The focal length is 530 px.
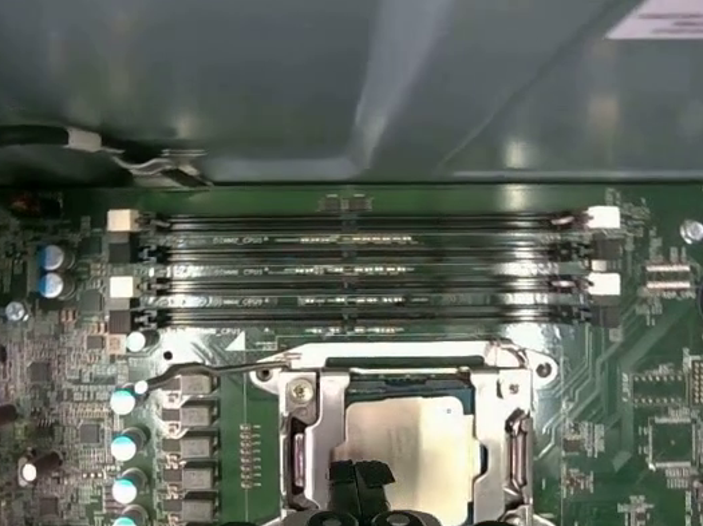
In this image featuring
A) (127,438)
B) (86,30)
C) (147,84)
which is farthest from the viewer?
(127,438)

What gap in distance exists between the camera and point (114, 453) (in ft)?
0.535

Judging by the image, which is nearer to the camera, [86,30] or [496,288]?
[86,30]

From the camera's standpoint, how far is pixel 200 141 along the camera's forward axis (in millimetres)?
144

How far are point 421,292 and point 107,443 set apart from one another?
4.58 inches

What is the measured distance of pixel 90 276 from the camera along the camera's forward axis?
0.566 feet

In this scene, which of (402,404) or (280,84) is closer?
(280,84)

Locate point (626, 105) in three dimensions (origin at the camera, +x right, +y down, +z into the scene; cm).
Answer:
(5.6, -3.2, 11.2)

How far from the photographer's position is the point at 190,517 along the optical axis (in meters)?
0.166

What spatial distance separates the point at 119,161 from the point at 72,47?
64 mm

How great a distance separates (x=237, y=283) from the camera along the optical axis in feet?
0.572

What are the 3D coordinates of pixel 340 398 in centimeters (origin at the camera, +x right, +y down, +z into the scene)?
(-0.4, 4.3, 16.9)

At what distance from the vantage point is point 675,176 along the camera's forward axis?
7.16 inches

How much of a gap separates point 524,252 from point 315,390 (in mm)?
83

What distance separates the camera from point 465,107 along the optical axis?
0.364 ft

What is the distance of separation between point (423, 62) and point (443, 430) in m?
0.121

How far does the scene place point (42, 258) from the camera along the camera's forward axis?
16.4cm

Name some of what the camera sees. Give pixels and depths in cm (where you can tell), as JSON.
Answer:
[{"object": "cpu cover", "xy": [300, 416], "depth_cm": 17.3}, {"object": "thin wire locking lever", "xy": [212, 374]}]
